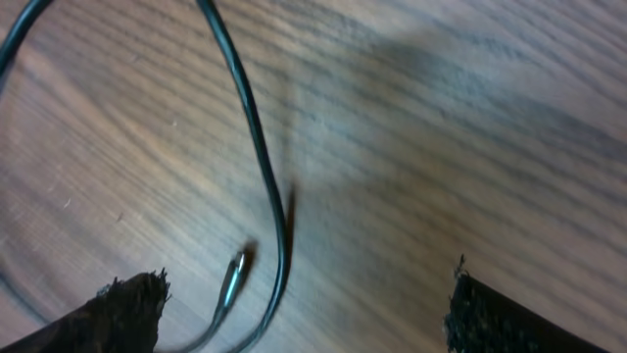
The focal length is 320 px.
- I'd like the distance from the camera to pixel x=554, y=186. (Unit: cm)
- Roughly 12.5 centimeters
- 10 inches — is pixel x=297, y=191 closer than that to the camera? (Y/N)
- Y
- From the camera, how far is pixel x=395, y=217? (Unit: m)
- Roughly 0.141 meters
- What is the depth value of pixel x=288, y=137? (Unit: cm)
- Roughly 14.4 centimeters
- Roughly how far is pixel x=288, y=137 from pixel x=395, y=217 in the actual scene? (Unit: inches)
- Roughly 2.3 inches
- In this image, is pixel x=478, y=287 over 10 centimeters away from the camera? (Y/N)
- N
